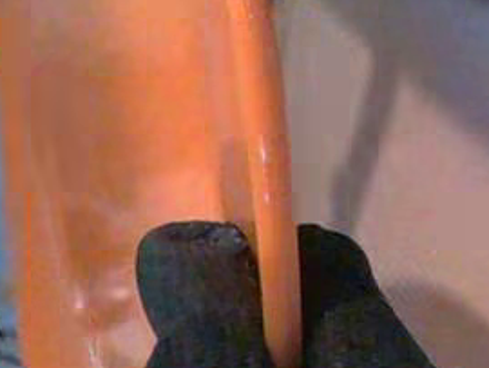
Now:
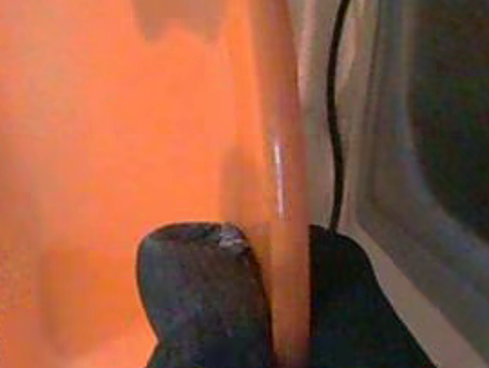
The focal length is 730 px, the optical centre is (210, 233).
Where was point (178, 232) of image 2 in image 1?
on the gripper
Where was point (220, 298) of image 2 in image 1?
on the gripper
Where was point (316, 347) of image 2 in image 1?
on the gripper
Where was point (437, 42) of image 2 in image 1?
out of view
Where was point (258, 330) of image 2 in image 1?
on the gripper
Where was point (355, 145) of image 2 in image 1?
out of view
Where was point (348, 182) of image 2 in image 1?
out of view
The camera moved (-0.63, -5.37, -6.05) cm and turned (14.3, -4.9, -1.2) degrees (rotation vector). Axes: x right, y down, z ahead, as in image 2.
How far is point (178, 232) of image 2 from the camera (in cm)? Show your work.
Same point in image 1: it moves with the camera, so can't triangulate
Depth ≈ 9.7 cm
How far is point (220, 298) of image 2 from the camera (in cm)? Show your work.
Same point in image 1: it moves with the camera, so can't triangulate
Depth ≈ 7.6 cm
